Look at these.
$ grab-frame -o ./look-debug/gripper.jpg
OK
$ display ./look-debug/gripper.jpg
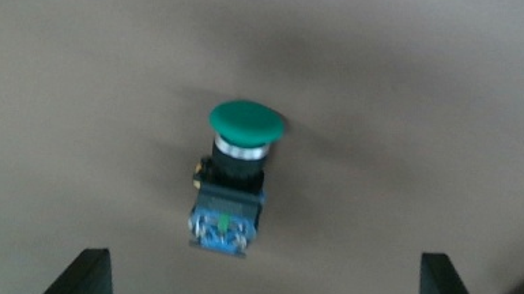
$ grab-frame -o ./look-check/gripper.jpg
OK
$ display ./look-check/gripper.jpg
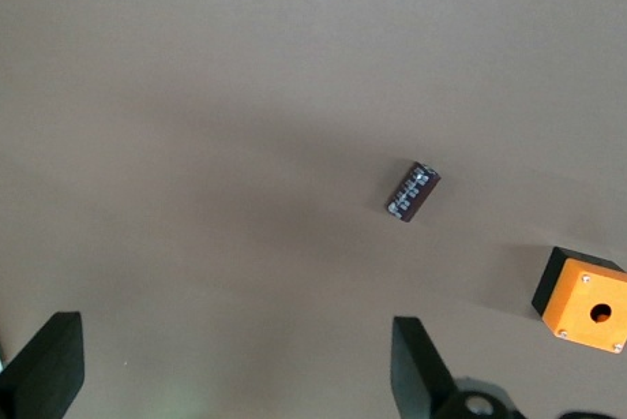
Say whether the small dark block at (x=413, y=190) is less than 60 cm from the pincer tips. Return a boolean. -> true
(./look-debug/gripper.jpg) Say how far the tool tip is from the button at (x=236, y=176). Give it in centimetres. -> 11.1 cm
